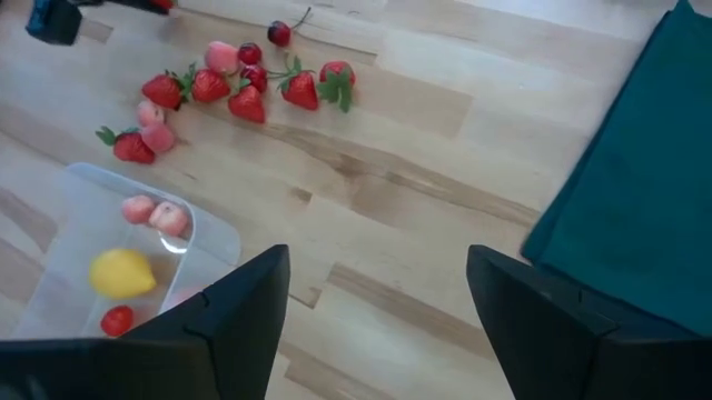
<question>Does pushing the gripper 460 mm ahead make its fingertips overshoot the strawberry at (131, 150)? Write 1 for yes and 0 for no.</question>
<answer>1</answer>
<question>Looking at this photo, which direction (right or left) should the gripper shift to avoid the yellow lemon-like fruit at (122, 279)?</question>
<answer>right</answer>
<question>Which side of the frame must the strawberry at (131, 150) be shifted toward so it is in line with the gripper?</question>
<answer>right</answer>
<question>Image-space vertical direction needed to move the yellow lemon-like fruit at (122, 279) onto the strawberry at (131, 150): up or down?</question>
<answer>up</answer>
